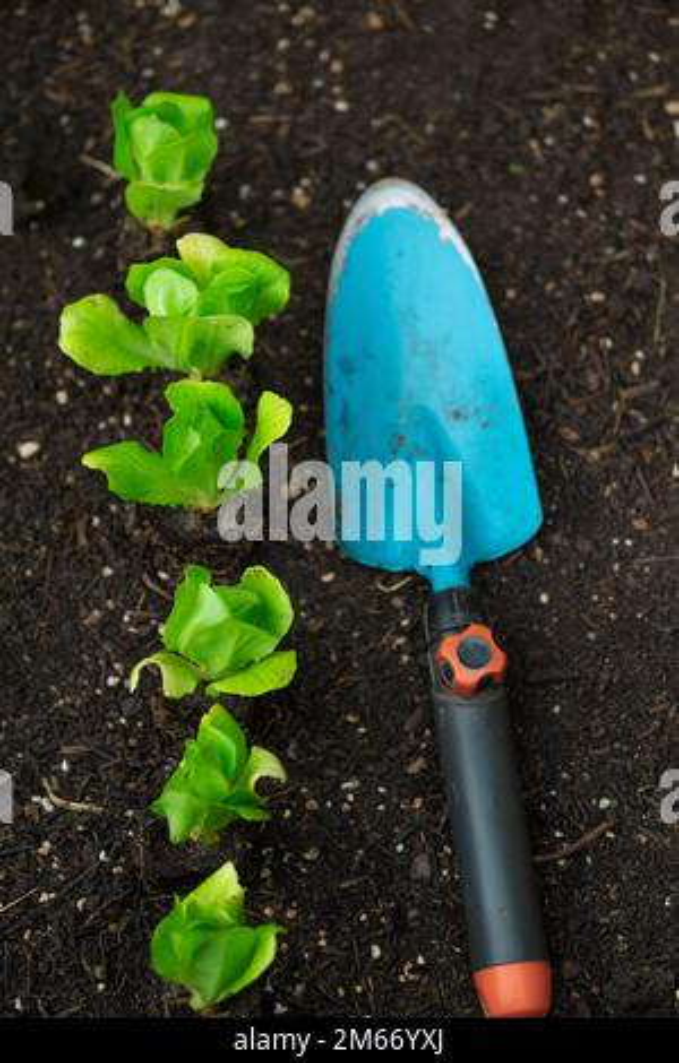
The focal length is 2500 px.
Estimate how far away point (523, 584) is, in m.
1.033
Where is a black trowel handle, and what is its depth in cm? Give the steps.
Position in the image: (487, 819)
Endpoints: (451, 593), (519, 1014)
Size in pixels = √((519 - 451)² + (1014 - 593)²) = 426 px
Real size ≈ 16.1 cm
Distance = focal length · real size / size in pixels = 2500 · 16.1 / 426 = 94.5 cm
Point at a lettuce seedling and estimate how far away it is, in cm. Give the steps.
Position in the image: (177, 310)
Endpoints: (62, 349), (288, 274)
Size in pixels = √((288 - 62)² + (349 - 274)²) = 238 px
Real size ≈ 9.4 cm
Distance = focal length · real size / size in pixels = 2500 · 9.4 / 238 = 98.7 cm
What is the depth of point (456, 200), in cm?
112.1
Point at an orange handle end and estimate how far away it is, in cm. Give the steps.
Position in the image: (514, 989)
Endpoints: (476, 989), (551, 989)
Size in pixels = 551 - 476 = 75 px
Real size ≈ 2.8 cm
Distance = focal length · real size / size in pixels = 2500 · 2.8 / 75 = 93.3 cm
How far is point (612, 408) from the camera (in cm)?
107.2
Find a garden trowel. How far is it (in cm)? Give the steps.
Position in the image: (442, 525)
Endpoints: (388, 186), (517, 1014)
Size in pixels = √((517 - 388)² + (1014 - 186)²) = 838 px
Real size ≈ 34.7 cm
Distance = focal length · real size / size in pixels = 2500 · 34.7 / 838 = 103.5 cm
